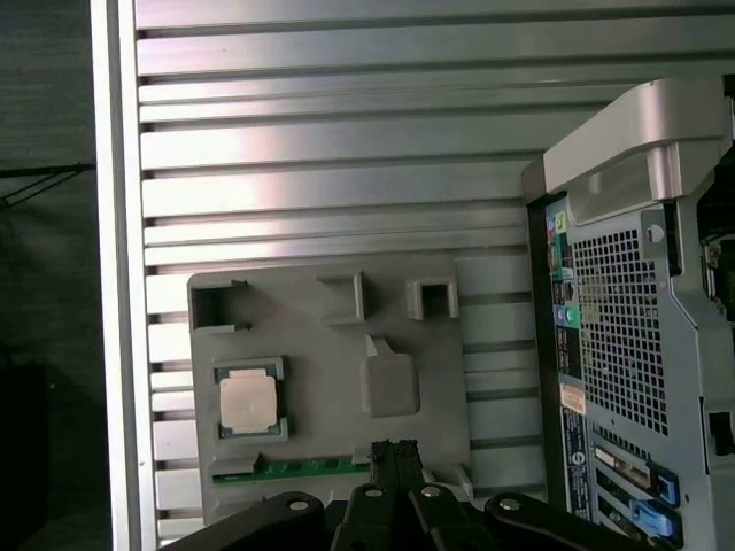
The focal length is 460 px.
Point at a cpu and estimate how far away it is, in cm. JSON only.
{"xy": [250, 402], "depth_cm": 34.9}
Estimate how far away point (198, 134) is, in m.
0.378
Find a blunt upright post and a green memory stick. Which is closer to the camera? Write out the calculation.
Blunt upright post: at (391, 385), depth ≈ 22.9 cm
Green memory stick: at (304, 466), depth ≈ 35.0 cm
Depths: 22.9 < 35.0
Closer: blunt upright post
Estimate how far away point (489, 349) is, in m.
0.377
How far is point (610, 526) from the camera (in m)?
0.333
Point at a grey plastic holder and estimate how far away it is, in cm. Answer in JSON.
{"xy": [334, 333], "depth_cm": 36.8}
